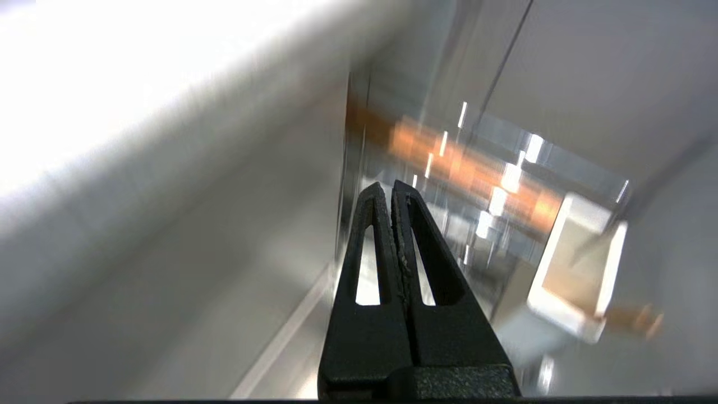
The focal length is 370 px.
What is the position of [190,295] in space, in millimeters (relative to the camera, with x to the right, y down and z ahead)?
(-107, 58, 240)

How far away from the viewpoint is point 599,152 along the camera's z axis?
57.9 cm

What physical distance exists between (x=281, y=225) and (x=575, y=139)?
0.516 meters

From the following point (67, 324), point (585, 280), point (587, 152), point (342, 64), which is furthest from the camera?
point (587, 152)

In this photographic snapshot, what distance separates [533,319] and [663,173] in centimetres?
34.0

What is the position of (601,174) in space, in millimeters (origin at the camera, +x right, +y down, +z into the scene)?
(413, -54, 608)

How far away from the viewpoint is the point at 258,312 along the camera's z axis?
1.197 feet

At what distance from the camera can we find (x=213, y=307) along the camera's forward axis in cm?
27.6

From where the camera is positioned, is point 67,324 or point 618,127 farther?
point 618,127

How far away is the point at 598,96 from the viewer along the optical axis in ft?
1.708

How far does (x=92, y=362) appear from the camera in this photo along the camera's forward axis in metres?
0.193

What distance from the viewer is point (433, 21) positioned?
50.5 centimetres

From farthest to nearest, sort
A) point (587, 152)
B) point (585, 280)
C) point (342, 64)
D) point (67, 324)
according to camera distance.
point (587, 152), point (585, 280), point (342, 64), point (67, 324)

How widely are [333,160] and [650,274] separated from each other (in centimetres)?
43.5

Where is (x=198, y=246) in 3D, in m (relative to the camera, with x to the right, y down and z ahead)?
(-0.094, 0.023, 0.220)

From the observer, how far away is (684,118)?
19.11 inches

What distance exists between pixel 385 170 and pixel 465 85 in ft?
0.691

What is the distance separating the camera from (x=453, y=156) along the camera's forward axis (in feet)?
1.633

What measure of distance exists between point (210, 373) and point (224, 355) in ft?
0.061

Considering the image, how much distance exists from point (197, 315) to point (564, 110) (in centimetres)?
57.4

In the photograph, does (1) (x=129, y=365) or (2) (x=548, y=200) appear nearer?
(1) (x=129, y=365)

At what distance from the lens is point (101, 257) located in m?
0.160

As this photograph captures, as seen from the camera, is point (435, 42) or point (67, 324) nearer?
point (67, 324)
